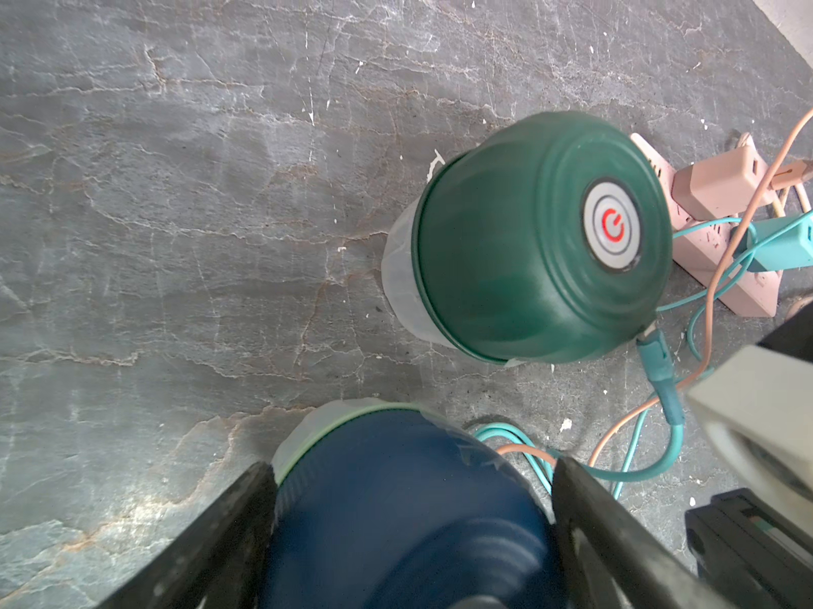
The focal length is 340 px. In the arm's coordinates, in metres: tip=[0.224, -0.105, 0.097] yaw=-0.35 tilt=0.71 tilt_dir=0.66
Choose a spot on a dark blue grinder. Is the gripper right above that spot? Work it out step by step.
Dark blue grinder: pixel (401, 533)
Going straight down, the gripper lands at: (412, 483)
Error right in the picture ≈ -0.014 m
Error up in the picture ≈ 0.002 m
Picture right, in the arm's axes = (cos(yaw), sin(yaw)) = (cos(-0.35), sin(-0.35)) = (0.939, -0.343)
Picture up, in the arm's axes = (-sin(yaw), cos(yaw)) = (0.343, 0.939)
Move = error right × picture right + error up × picture up = -0.014 × (0.939, -0.343) + 0.002 × (0.343, 0.939) = (-0.012, 0.007) m
Goal = tip + move = (0.224, -0.105) + (-0.012, 0.007) = (0.212, -0.098) m
Length of the move = √((-0.012)² + 0.007²) = 0.014 m
Lined up (within 0.02 m)? 0.014 < 0.02, so yes
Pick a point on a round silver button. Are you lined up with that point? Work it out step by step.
Round silver button: pixel (611, 231)
Going straight down, the gripper lands at: (412, 483)
Error right in the picture ≈ 0.056 m
Error up in the picture ≈ 0.067 m
Picture right, in the arm's axes = (cos(yaw), sin(yaw)) = (cos(-0.35), sin(-0.35)) = (0.939, -0.343)
Picture up, in the arm's axes = (-sin(yaw), cos(yaw)) = (0.343, 0.939)
Move = error right × picture right + error up × picture up = 0.056 × (0.939, -0.343) + 0.067 × (0.343, 0.939) = (0.076, 0.044) m
Goal = tip + move = (0.224, -0.105) + (0.076, 0.044) = (0.300, -0.061) m
Length of the move = √(0.076² + 0.044²) = 0.088 m
Lined up (within 0.02 m)? 0.088 ≥ 0.02, so no
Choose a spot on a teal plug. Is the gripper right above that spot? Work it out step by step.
Teal plug: pixel (657, 364)
Going straight down, the gripper lands at: (412, 483)
Error right in the picture ≈ 0.082 m
Error up in the picture ≈ 0.029 m
Picture right, in the arm's axes = (cos(yaw), sin(yaw)) = (cos(-0.35), sin(-0.35)) = (0.939, -0.343)
Picture up, in the arm's axes = (-sin(yaw), cos(yaw)) = (0.343, 0.939)
Move = error right × picture right + error up × picture up = 0.082 × (0.939, -0.343) + 0.029 × (0.343, 0.939) = (0.087, -0.001) m
Goal = tip + move = (0.224, -0.105) + (0.087, -0.001) = (0.311, -0.106) m
Length of the move = √(0.087² + (-0.001)²) = 0.087 m
Lined up (within 0.02 m)? 0.087 ≥ 0.02, so no
